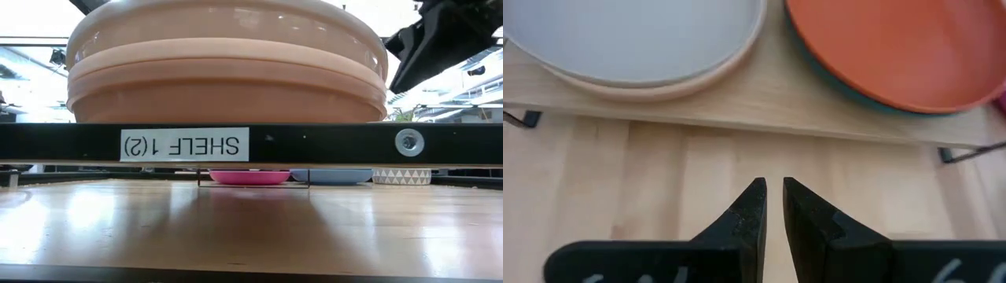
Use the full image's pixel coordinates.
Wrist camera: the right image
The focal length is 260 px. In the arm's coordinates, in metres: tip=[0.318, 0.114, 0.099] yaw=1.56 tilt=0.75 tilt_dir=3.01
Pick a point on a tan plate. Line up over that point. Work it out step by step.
Tan plate: pixel (660, 93)
Spot straight below the gripper: (750, 216)
Offset right in the picture ≈ -0.068 m
Offset up in the picture ≈ 0.068 m
Picture right, in the arm's axes = (cos(yaw), sin(yaw)) = (cos(1.56), sin(1.56)) = (0.011, 1.000)
Picture up, in the arm's axes = (-sin(yaw), cos(yaw)) = (-1.000, 0.011)
Move = offset right × picture right + offset up × picture up = -0.068 × (0.011, 1.000) + 0.068 × (-1.000, 0.011) = (-0.069, -0.067) m
Target = tip + move = (0.318, 0.114) + (-0.069, -0.067) = (0.249, 0.047) m
Length of the move = √((-0.069)² + (-0.067)²) = 0.096 m
Lined up before the move (within 0.02 m)? 0.096 ≥ 0.02, so no
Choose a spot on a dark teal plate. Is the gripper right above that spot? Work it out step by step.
Dark teal plate: pixel (833, 75)
Spot straight below the gripper: (750, 216)
Offset right in the picture ≈ 0.050 m
Offset up in the picture ≈ 0.091 m
Picture right, in the arm's axes = (cos(yaw), sin(yaw)) = (cos(1.56), sin(1.56)) = (0.011, 1.000)
Picture up, in the arm's axes = (-sin(yaw), cos(yaw)) = (-1.000, 0.011)
Move = offset right × picture right + offset up × picture up = 0.050 × (0.011, 1.000) + 0.091 × (-1.000, 0.011) = (-0.090, 0.051) m
Target = tip + move = (0.318, 0.114) + (-0.090, 0.051) = (0.228, 0.165) m
Length of the move = √((-0.090)² + 0.051²) = 0.103 m
Lined up (within 0.02 m)? 0.103 ≥ 0.02, so no
